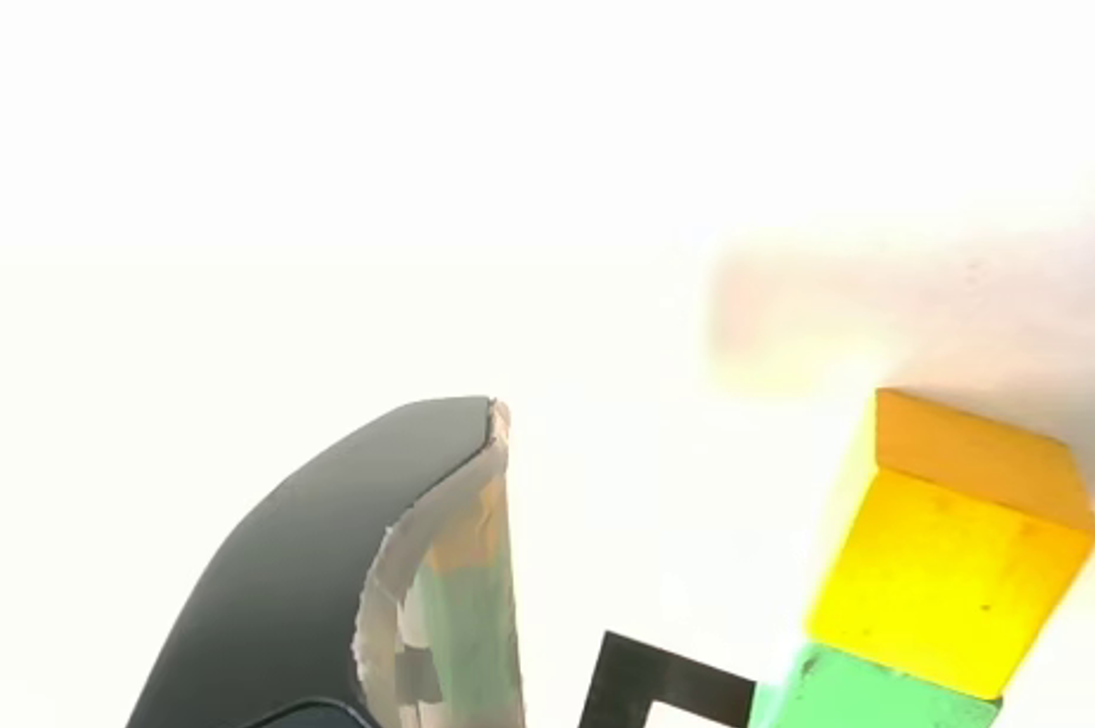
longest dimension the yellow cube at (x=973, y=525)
about 5.4 centimetres
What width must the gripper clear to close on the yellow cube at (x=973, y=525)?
about 3.8 centimetres
